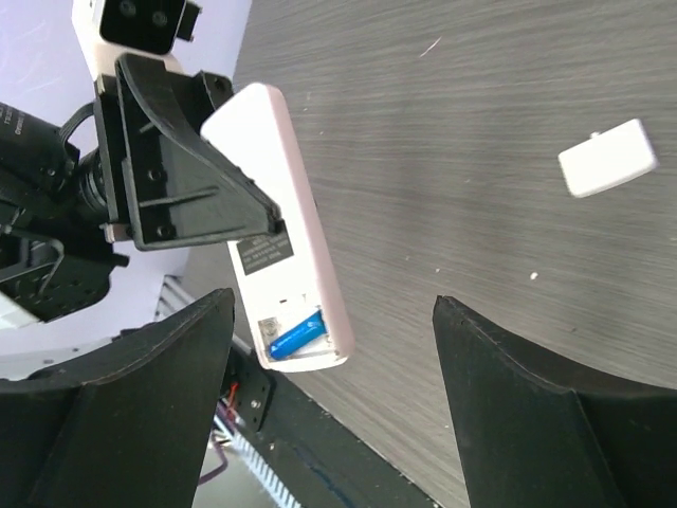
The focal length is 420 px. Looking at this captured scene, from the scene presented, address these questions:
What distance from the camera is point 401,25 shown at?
42.2 cm

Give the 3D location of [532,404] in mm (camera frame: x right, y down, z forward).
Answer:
(35, 27, 75)

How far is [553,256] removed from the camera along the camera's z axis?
0.925 ft

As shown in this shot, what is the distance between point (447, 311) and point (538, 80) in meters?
0.256

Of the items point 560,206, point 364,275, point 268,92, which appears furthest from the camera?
point 364,275

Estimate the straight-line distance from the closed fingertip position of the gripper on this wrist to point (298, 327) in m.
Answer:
0.040

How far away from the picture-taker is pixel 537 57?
12.26 inches

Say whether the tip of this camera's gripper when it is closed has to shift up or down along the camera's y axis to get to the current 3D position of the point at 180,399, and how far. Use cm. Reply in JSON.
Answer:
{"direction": "down", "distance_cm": 1.8}

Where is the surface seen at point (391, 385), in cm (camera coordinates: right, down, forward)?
(4.6, 11.7, 36.6)

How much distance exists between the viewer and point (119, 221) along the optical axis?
21.6 centimetres

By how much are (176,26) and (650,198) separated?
0.301 meters

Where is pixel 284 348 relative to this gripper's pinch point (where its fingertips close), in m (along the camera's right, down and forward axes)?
(-0.023, 0.025, 0.040)

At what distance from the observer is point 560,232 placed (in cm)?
28.1

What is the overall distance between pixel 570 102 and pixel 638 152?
0.205 feet

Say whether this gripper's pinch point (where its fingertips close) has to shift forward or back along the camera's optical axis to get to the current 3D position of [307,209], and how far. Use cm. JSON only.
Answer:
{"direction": "forward", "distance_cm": 3.1}

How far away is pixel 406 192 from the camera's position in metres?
0.386

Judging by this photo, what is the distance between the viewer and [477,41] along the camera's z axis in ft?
1.155

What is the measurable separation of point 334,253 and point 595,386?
381 mm

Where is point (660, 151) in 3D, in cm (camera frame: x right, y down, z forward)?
(19.2, -6.1, 24.6)

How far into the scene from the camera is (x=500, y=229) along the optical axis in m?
0.313

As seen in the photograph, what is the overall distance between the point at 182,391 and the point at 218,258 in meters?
0.559

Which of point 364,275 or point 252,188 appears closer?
point 252,188

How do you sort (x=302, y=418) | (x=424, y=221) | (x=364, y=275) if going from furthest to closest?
1. (x=302, y=418)
2. (x=364, y=275)
3. (x=424, y=221)

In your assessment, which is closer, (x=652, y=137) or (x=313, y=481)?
(x=652, y=137)

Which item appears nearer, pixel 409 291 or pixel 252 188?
pixel 252 188

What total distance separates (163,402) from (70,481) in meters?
0.028

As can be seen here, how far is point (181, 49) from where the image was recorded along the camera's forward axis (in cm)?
69.6
